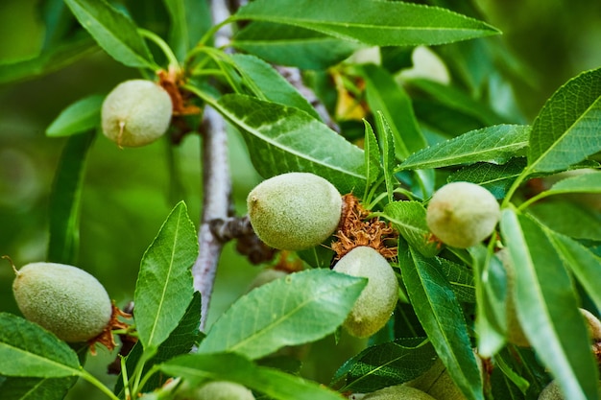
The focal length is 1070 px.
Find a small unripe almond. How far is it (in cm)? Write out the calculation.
Position in the image: (62, 300)
Edge pixels: (15, 277), (108, 322)
Apparent span = sqrt((108 - 15)^2 + (322 - 277)^2) = 103 px
Real span: about 2.8 cm
Distance = focal length * real span / apparent span = 1070 * 2.8 / 103 = 29.1 cm
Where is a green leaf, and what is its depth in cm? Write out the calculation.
Position in the image: (285, 313)
Edge pixels: (199, 347), (366, 282)
Apparent span = sqrt((366 - 199)^2 + (347 - 282)^2) = 179 px
Real span: about 4.3 cm
Distance = focal length * real span / apparent span = 1070 * 4.3 / 179 = 25.7 cm
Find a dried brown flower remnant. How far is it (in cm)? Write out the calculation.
Position in the image: (363, 230)
Edge pixels: (341, 218), (396, 249)
Apparent span = sqrt((396 - 341)^2 + (249 - 218)^2) = 63 px
Real span: about 1.7 cm
Distance = focal length * real span / apparent span = 1070 * 1.7 / 63 = 28.9 cm
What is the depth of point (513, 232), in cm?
25.0
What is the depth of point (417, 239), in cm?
27.2
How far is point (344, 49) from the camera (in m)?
0.37
